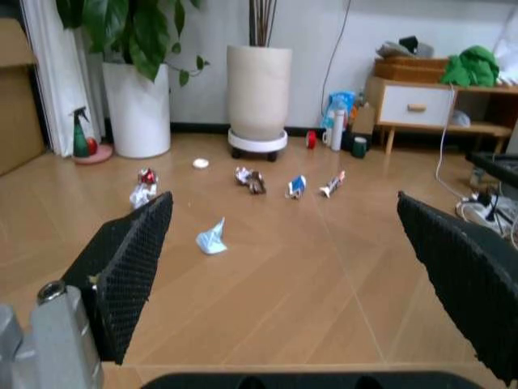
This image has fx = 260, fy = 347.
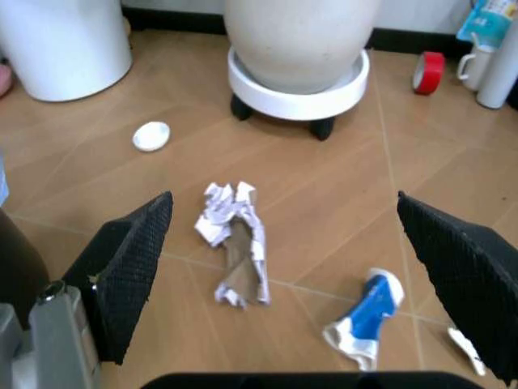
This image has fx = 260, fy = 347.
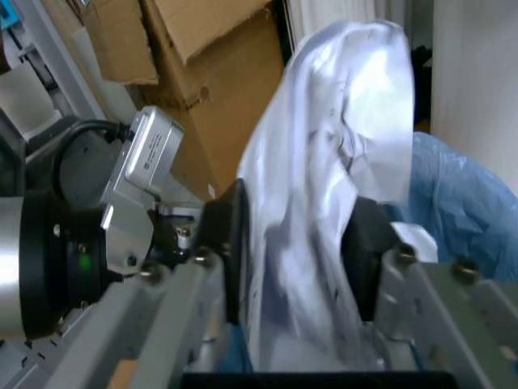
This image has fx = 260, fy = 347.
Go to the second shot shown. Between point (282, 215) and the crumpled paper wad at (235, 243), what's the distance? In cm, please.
About 13 centimeters.

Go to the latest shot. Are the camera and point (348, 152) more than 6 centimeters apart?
Yes.

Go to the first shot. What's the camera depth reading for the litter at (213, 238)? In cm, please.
About 98 centimeters.

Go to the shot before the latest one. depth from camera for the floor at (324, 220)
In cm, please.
About 56 centimeters.

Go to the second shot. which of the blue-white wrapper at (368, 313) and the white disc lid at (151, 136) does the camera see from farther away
The white disc lid.

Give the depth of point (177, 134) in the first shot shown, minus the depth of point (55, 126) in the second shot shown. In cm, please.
129 centimeters.

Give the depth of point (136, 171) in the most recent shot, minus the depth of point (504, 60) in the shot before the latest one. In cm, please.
-55 centimeters.

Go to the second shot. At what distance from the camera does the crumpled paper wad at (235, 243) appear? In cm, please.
About 49 centimeters.

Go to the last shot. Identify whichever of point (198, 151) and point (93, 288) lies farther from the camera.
Point (198, 151).

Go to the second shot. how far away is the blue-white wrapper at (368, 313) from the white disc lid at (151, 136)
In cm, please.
About 60 centimeters.

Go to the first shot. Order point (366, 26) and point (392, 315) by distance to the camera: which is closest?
Point (392, 315).

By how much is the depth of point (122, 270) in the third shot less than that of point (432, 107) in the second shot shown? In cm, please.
62 centimeters.

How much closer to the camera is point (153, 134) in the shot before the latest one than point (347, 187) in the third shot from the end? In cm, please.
74 centimeters.

